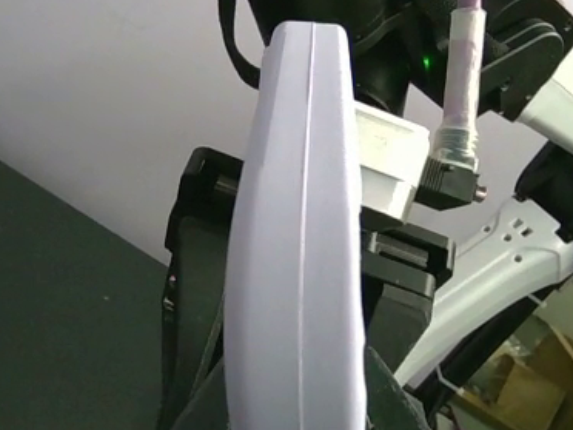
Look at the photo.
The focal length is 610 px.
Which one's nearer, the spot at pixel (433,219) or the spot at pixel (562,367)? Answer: the spot at pixel (433,219)
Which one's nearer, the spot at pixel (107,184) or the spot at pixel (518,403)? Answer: the spot at pixel (107,184)
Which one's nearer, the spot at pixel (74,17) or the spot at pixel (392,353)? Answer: the spot at pixel (392,353)
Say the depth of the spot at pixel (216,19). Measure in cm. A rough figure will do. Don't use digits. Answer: sixty-eight centimetres
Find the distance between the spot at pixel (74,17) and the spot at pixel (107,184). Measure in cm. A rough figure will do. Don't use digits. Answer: twenty centimetres
